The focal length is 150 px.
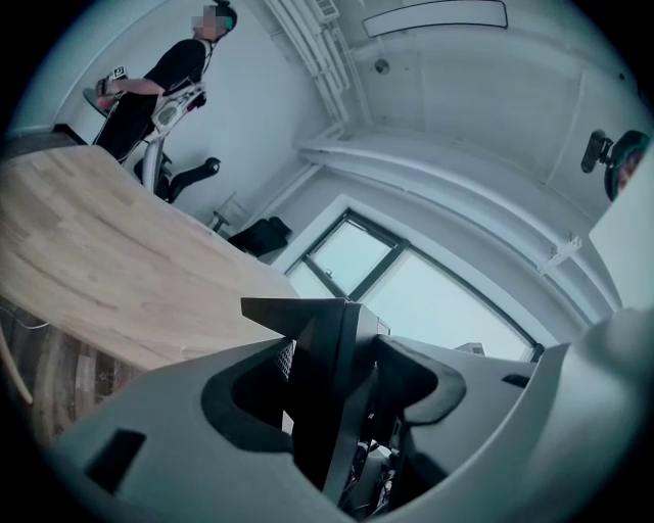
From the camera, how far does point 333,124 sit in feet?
6.32

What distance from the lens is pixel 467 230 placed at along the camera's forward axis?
106.9 centimetres

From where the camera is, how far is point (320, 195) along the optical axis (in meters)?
1.99

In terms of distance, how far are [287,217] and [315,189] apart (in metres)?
0.56

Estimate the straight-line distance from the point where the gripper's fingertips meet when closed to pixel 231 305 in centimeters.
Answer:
47.5

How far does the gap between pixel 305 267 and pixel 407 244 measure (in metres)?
1.26

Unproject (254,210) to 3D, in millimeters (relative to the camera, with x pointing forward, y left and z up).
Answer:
(2258, 1213, 819)

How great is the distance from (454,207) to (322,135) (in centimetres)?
187.4

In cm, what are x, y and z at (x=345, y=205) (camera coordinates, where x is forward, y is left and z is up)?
(199.6, -19.7, 75.5)

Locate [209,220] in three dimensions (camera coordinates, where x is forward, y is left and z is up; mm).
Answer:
(1880, 1761, 613)

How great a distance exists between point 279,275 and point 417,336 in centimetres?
130.4

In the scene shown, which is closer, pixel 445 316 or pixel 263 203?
pixel 445 316

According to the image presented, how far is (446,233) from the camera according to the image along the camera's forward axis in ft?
3.78

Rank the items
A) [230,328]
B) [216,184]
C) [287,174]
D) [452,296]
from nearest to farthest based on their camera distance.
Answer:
[230,328]
[452,296]
[216,184]
[287,174]

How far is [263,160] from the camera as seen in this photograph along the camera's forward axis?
190.6 centimetres

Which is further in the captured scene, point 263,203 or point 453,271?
point 263,203

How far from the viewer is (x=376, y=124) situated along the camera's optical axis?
6.309 feet

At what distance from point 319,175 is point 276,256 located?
56.37 inches

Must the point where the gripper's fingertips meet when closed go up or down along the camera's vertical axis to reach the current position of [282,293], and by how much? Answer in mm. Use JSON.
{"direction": "down", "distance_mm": 133}

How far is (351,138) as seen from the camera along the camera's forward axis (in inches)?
83.61

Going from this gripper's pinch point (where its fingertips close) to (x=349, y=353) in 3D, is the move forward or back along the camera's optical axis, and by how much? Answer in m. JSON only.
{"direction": "back", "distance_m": 0.038}

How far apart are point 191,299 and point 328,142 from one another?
6.400ft

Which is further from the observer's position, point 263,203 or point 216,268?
point 263,203

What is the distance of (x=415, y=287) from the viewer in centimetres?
139.4

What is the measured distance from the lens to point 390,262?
1.49 meters

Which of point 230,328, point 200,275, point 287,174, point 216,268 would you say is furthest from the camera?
point 287,174

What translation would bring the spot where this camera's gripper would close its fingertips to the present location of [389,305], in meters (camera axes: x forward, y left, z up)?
(1.320, -0.565, -0.375)
